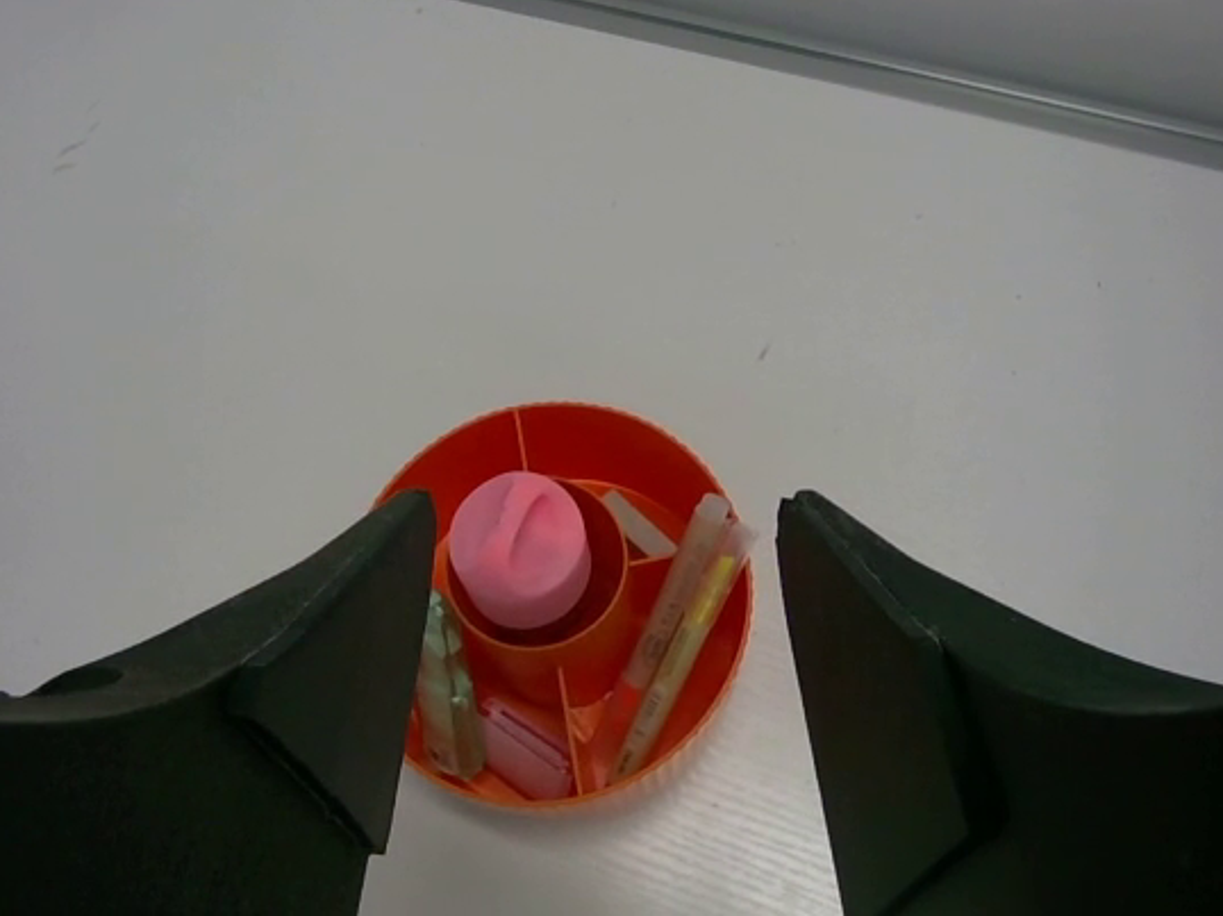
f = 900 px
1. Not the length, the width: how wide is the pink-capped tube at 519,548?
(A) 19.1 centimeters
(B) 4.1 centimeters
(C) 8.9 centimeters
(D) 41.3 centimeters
(B) 4.1 centimeters
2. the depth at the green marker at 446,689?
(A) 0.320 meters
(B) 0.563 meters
(A) 0.320 meters
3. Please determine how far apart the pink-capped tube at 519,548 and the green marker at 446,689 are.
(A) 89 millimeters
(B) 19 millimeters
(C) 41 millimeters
(A) 89 millimeters
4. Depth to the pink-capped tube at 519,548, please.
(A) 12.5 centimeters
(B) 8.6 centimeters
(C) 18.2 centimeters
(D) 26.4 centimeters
(D) 26.4 centimeters
